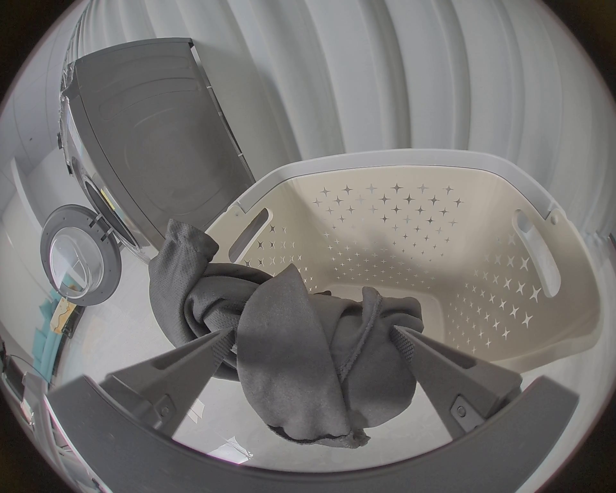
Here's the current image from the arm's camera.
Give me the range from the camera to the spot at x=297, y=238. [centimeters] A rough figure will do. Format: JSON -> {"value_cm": 34}
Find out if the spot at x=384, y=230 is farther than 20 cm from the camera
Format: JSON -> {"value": true}
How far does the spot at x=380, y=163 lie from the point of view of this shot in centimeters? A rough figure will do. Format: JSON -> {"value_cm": 22}
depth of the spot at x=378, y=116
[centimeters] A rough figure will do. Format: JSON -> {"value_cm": 33}
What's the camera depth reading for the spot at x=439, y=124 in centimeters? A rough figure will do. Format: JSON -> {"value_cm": 29}
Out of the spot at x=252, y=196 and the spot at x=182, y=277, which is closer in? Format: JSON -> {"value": "spot at x=182, y=277"}
